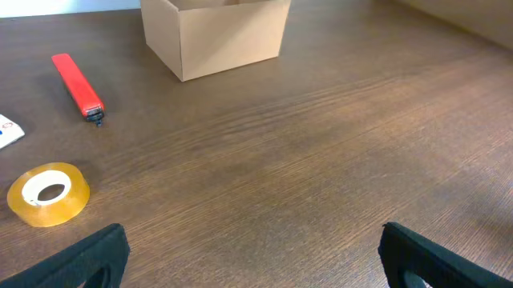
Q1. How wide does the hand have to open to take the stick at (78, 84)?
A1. ~2.3 cm

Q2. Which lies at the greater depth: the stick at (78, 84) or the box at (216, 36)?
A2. The box

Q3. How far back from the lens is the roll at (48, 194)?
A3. ~23.5 cm

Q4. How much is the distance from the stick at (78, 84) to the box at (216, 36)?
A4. ~18.3 cm

